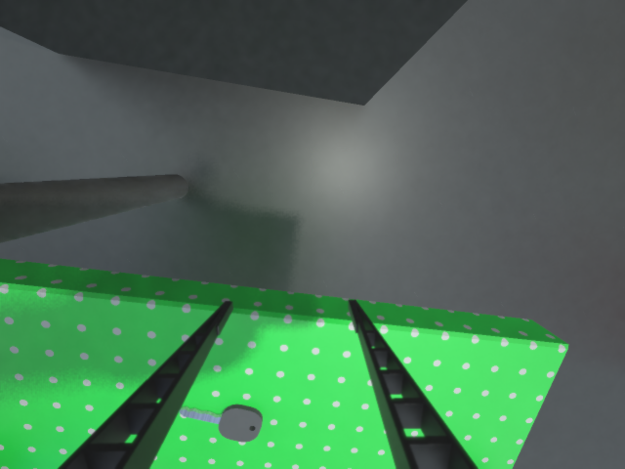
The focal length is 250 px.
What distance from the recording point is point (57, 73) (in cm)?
84.0

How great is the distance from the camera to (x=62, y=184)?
477mm

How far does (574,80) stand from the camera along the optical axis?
0.899 metres

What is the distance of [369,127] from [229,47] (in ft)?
1.706

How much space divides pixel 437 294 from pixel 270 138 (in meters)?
0.945

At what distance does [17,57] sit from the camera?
2.704ft

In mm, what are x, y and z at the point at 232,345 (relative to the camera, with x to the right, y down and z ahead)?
(-45, 63, 144)

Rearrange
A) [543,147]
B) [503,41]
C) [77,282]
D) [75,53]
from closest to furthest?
1. [77,282]
2. [75,53]
3. [503,41]
4. [543,147]

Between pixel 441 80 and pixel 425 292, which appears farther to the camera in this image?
pixel 425 292

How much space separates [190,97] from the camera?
871 mm

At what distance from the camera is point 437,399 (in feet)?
0.523

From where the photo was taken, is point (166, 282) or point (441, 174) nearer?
point (166, 282)

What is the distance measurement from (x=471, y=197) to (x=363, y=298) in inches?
23.23

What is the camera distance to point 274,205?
976 millimetres

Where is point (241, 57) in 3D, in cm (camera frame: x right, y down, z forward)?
(-17.6, -44.1, 62.9)

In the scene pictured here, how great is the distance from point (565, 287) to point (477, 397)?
1.394 meters

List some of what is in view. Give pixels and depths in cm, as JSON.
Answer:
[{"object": "key", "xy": [231, 421], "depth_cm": 15.5}]

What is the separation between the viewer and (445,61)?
0.869m
